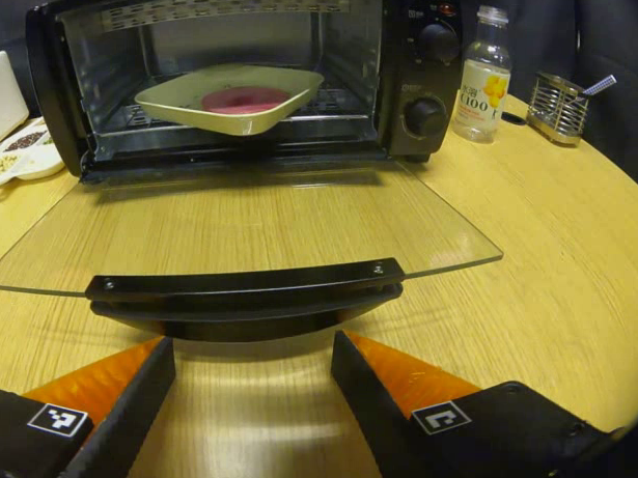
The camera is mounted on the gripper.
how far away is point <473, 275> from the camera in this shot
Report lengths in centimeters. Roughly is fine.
21 centimeters
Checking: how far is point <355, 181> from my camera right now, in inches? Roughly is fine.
11 inches
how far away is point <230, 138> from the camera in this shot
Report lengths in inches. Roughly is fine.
10 inches
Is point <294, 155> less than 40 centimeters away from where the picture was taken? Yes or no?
yes
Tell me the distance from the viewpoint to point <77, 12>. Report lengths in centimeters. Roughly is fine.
13 centimeters
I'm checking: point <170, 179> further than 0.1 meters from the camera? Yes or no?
yes
